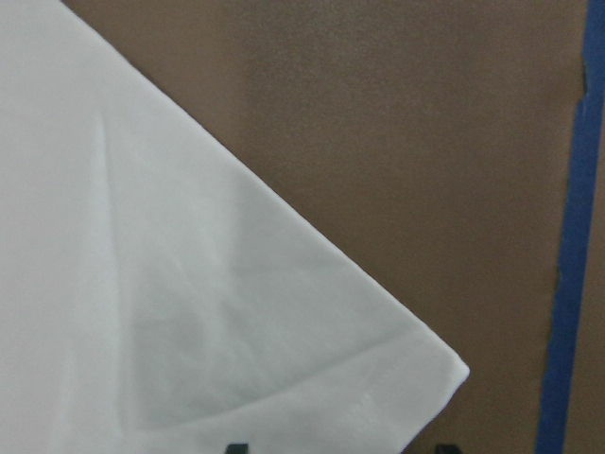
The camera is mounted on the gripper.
Pixel (161,163) to pixel (266,410), how far?
A: 95mm B: 201mm
-> A
Find the distance between pixel (375,276) and the camera.
A: 155mm B: 271mm C: 474mm D: 827mm
-> A
Pixel (266,410) closer than 78mm to the lens?
A: Yes B: No
-> B
Please estimate how far pixel (410,362) lies from pixel (375,276).
A: 125mm B: 33mm C: 64mm
-> B
